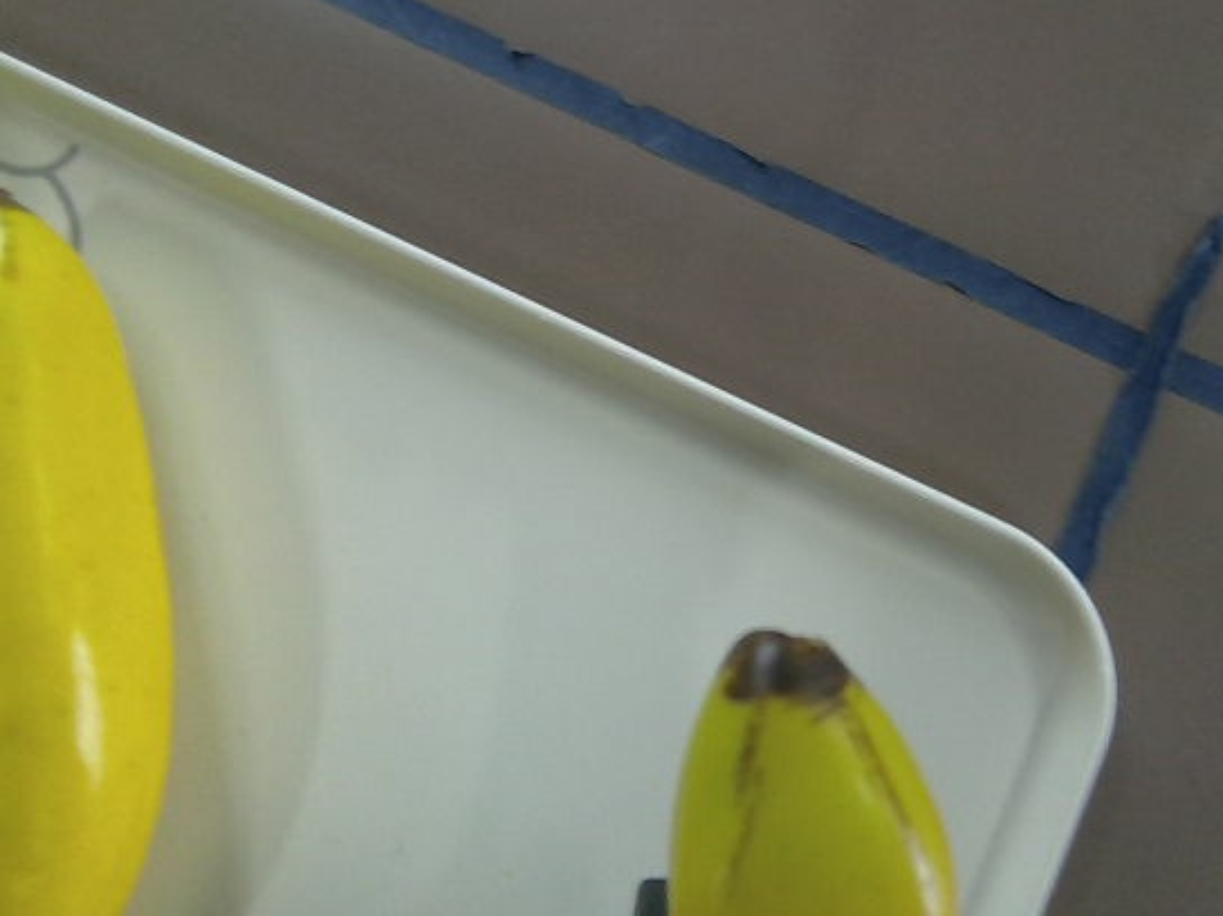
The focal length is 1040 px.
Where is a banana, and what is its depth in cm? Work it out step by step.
Position in the image: (804, 816)
Edges: (683, 773), (918, 773)
Size in the image = 918 - 683 = 235 px
Real size ≈ 3.5 cm
Depth = focal length · real size / size in the image = 1040 · 3.5 / 235 = 15.5 cm
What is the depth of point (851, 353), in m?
0.240
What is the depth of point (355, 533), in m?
0.236
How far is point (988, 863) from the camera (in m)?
0.222
